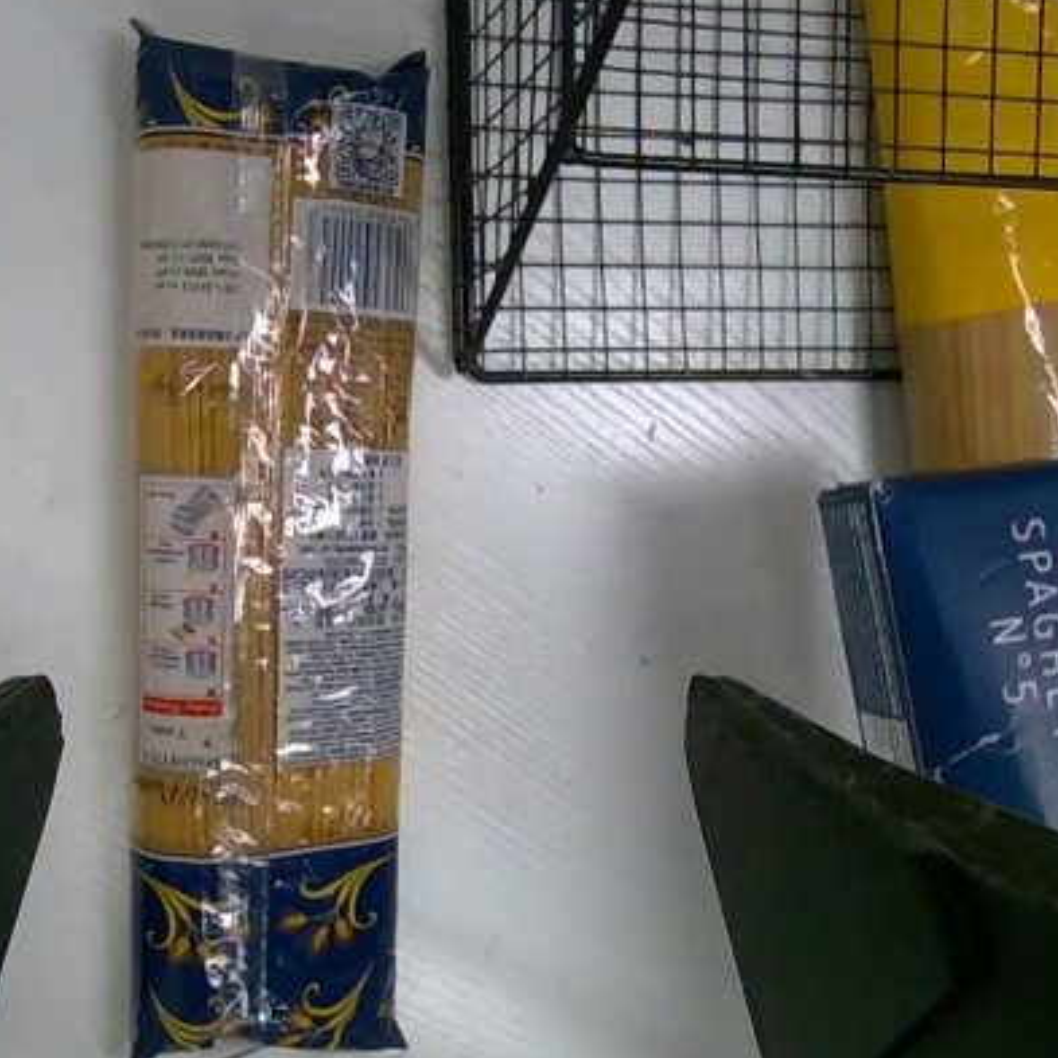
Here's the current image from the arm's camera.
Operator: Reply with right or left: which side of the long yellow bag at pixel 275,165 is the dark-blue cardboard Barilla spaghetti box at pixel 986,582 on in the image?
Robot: right
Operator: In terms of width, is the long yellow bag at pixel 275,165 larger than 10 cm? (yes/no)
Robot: No
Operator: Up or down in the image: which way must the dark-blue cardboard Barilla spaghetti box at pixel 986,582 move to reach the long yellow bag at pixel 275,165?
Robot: up
